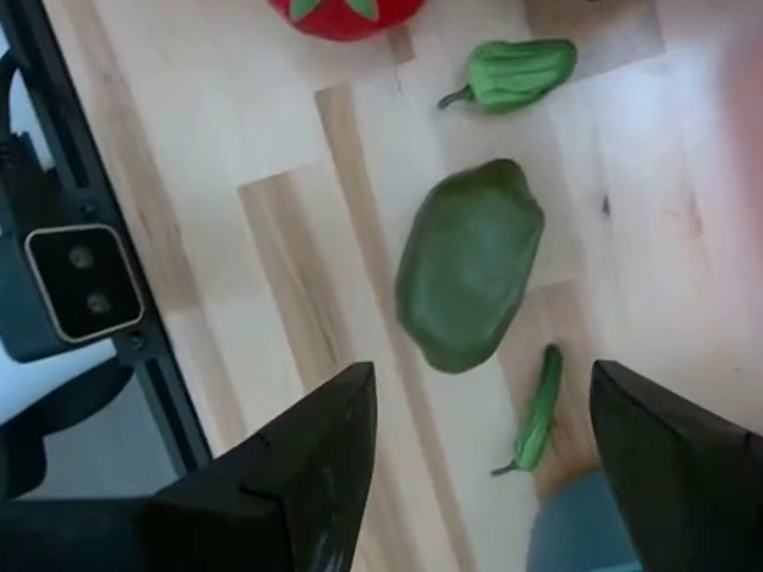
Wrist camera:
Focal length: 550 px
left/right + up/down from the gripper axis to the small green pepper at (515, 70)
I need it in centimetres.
right: 2 centimetres, then up: 6 centimetres

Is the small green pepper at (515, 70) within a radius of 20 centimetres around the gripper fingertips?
yes

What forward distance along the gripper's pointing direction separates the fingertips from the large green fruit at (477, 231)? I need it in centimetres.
8 centimetres

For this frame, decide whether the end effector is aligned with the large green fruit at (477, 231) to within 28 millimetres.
yes

